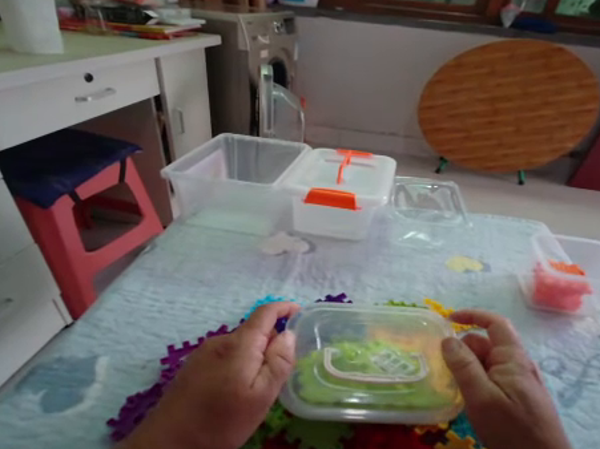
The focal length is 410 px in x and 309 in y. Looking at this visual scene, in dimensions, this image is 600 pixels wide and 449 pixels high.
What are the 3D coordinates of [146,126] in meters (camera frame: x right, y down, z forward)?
(-0.416, -0.363, 1.159)

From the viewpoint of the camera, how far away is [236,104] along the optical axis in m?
1.519

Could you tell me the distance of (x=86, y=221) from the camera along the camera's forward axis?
56.41 inches

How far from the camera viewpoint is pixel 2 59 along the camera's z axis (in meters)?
0.720

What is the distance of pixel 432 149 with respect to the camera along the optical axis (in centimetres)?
208.0

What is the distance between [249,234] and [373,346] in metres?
0.314

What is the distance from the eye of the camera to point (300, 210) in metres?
0.624

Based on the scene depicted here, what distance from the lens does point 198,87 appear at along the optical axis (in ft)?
4.169

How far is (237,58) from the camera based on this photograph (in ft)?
4.483

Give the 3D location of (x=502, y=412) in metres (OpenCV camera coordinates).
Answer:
(0.128, 0.157, 0.264)

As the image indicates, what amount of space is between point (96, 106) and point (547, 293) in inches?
37.18

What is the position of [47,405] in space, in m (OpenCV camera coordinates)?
(-0.209, 0.199, 0.394)

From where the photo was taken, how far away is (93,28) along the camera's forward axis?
1.065 metres

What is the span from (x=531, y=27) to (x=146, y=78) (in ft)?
5.442

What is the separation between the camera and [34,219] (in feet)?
2.997

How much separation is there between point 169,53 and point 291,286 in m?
0.940
